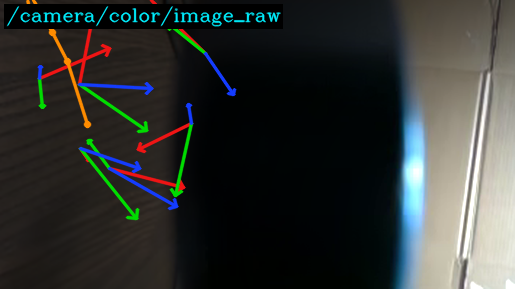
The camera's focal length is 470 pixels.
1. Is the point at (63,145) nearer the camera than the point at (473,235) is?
yes
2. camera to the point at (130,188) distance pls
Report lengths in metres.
Approximately 0.410 metres.
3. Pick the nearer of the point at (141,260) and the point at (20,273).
The point at (20,273), by the look of it.
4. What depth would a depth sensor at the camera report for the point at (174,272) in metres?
Roughly 0.539 metres.
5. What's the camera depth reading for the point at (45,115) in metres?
Maybe 0.285 metres.
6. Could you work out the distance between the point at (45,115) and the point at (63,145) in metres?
Close to 0.027 metres.
